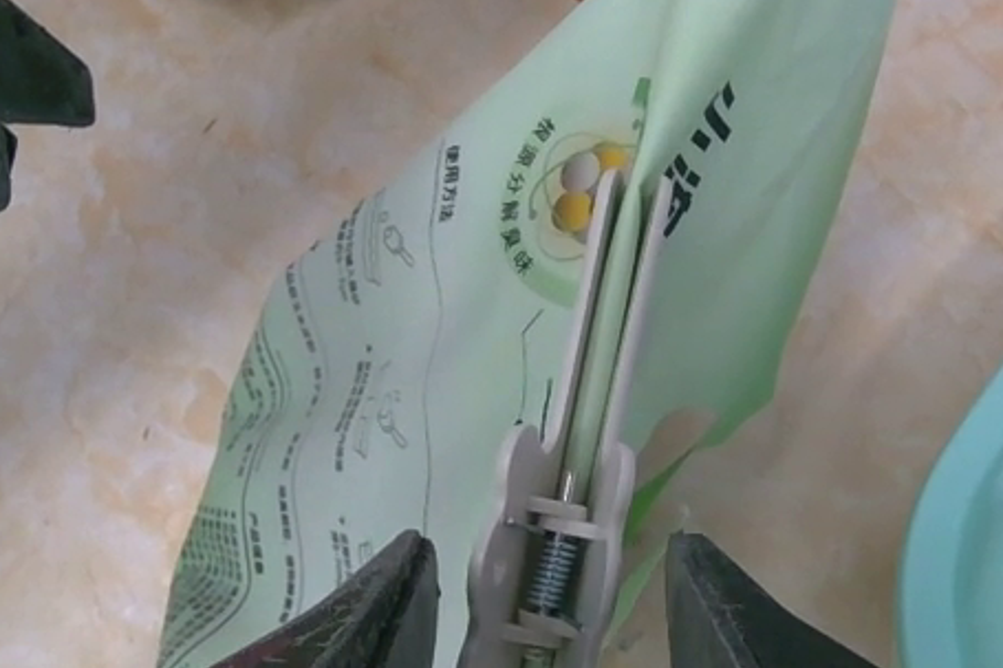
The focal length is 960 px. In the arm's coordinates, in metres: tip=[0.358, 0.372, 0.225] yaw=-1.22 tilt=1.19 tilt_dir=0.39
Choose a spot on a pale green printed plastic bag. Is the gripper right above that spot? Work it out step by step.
Pale green printed plastic bag: at (699, 76)
Spot straight below the gripper: (560, 558)
Gap right in the picture ≈ 0.026 m
Gap up in the picture ≈ 0.092 m
Picture right, in the arm's axes = (cos(yaw), sin(yaw)) = (cos(-1.22), sin(-1.22)) = (0.344, -0.939)
Picture up, in the arm's axes = (-sin(yaw), cos(yaw)) = (0.939, 0.344)
Move = gap right × picture right + gap up × picture up = 0.026 × (0.344, -0.939) + 0.092 × (0.939, 0.344) = (0.095, 0.007) m
Goal = tip + move = (0.358, 0.372) + (0.095, 0.007) = (0.453, 0.379) m
Length of the move = √(0.095² + 0.007²) = 0.095 m
Lined up (within 0.02 m)? 0.095 ≥ 0.02, so no
